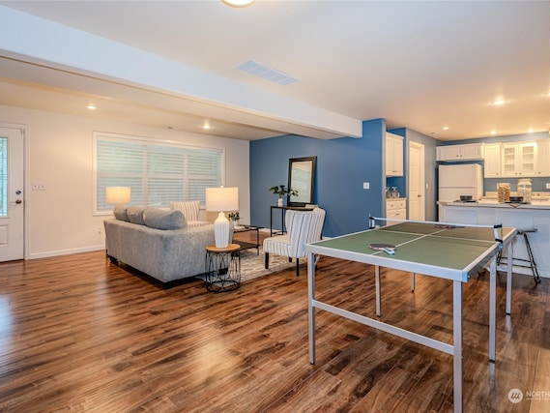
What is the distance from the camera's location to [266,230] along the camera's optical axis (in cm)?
795

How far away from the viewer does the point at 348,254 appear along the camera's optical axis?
6.14 ft

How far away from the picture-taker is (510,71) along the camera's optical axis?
3422 mm

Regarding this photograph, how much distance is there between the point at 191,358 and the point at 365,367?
47.5 inches

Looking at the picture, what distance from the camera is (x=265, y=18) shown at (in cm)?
236

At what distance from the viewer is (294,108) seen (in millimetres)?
4494

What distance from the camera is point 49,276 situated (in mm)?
4013

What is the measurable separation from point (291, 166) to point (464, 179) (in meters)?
4.32

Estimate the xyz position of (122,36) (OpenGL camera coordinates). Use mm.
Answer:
(-1370, 1524, -2650)

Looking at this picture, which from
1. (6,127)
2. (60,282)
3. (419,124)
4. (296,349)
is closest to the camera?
(296,349)

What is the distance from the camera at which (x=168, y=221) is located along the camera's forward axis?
11.7 feet

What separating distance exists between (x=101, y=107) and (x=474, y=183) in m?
8.12

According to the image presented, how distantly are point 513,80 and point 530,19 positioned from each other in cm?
161

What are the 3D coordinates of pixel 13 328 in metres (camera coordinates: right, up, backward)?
(-2.26, -1.05, -2.53)

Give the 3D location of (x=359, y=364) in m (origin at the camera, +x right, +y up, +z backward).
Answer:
(0.57, -1.08, -2.04)

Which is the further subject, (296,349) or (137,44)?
(137,44)

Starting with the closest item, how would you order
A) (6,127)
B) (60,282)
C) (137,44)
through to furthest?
(137,44) < (60,282) < (6,127)

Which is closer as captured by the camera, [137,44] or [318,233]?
[137,44]

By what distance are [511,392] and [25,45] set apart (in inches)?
162

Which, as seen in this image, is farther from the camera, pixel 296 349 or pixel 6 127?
pixel 6 127

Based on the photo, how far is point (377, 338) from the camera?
2.40 m

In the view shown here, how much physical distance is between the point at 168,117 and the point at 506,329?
5.57 meters

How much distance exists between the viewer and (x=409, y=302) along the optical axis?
122 inches
